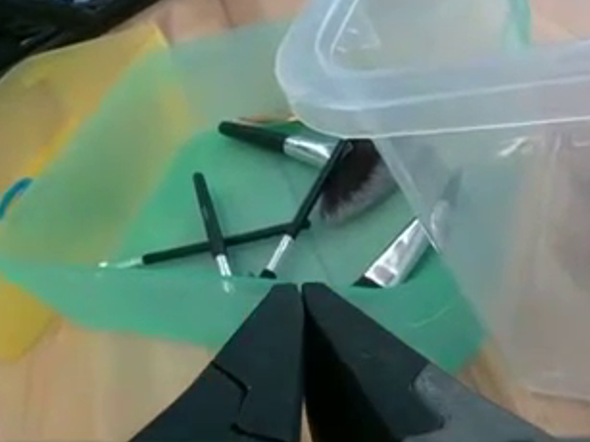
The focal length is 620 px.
If you stretched a string from the surface at (494, 429) straight to the surface at (425, 91), how long would it be (cm)? Round it. 7 centimetres
Where along the depth axis is the surface at (494, 429), counting from the camera (cm)? Round it. 6 centimetres
depth check: the surface at (425, 91) vs the surface at (12, 423), which is farther the surface at (12, 423)
Looking at this photo, is the surface at (25, 400) farther from the camera than the surface at (571, 120)? (Y/N) Y
Please report the distance between the lens and the surface at (343, 360). Answer in cm. Round it. 8 centimetres
Between the surface at (571, 120) and the surface at (571, 412), how far is it (cm)? Round it. 14 centimetres
How much distance separates the camera from the surface at (571, 412) (cm)? Round it. 21 centimetres
how far is it the surface at (343, 360) to the surface at (25, 400)
Answer in cm. Round it. 30 centimetres
